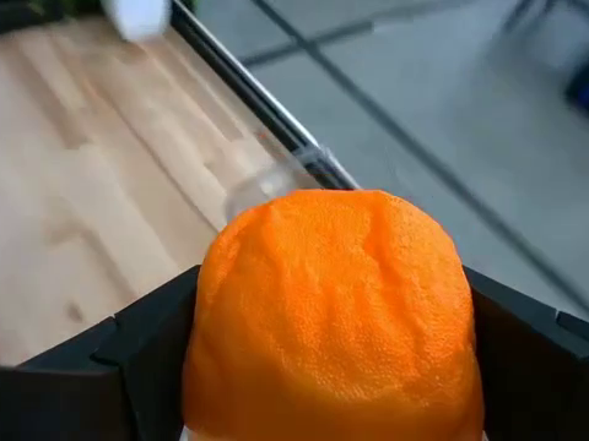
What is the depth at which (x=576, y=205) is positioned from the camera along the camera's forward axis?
6.167 feet

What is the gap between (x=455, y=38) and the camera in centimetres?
242.4

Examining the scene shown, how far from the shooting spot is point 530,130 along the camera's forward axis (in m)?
2.11

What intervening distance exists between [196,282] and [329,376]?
0.130ft

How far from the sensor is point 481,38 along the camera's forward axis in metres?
2.48

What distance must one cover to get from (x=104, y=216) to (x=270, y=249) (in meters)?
0.35

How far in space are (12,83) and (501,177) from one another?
75.68 inches

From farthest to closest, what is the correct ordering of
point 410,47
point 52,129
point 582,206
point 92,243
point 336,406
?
point 410,47, point 582,206, point 52,129, point 92,243, point 336,406

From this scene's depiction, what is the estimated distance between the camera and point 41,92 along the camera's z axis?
1.460ft

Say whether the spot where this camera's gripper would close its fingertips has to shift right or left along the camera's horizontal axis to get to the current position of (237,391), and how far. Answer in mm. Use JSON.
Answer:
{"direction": "left", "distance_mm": 21}

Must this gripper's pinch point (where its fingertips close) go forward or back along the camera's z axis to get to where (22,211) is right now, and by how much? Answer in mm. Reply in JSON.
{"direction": "forward", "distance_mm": 259}

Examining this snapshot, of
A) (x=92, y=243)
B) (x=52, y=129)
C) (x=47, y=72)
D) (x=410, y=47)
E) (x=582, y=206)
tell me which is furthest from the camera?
(x=410, y=47)

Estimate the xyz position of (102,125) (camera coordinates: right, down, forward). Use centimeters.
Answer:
(-21.3, -10.6, 44.0)

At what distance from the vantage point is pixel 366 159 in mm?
1727

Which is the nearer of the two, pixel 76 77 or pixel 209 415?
pixel 209 415

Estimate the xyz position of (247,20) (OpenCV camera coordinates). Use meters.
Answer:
(-0.248, -1.052, 2.073)

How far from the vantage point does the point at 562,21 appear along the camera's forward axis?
2759 millimetres

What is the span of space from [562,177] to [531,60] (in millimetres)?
942

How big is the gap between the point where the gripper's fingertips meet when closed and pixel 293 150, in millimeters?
378

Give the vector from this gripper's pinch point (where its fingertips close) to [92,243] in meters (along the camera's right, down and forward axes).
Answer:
(-0.197, 0.004, 0.259)

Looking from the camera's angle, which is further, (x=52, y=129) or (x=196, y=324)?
(x=52, y=129)

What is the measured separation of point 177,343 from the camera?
0.263ft

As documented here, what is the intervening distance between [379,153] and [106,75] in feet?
4.69

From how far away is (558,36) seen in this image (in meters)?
2.69

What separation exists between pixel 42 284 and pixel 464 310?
363 millimetres

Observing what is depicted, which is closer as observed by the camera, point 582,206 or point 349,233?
point 349,233

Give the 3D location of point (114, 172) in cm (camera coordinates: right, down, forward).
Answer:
(-18.7, -5.0, 41.3)
